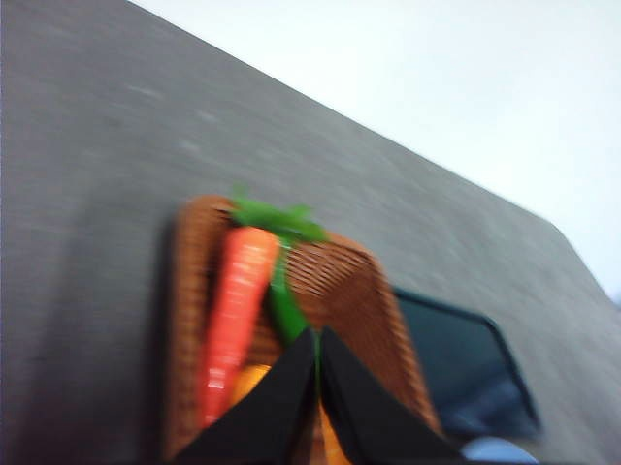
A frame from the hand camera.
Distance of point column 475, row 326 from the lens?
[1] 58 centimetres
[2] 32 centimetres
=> [1] 58 centimetres
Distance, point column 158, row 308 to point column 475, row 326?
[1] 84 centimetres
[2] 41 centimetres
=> [2] 41 centimetres
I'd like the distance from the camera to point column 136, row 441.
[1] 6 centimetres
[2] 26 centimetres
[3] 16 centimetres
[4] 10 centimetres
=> [2] 26 centimetres
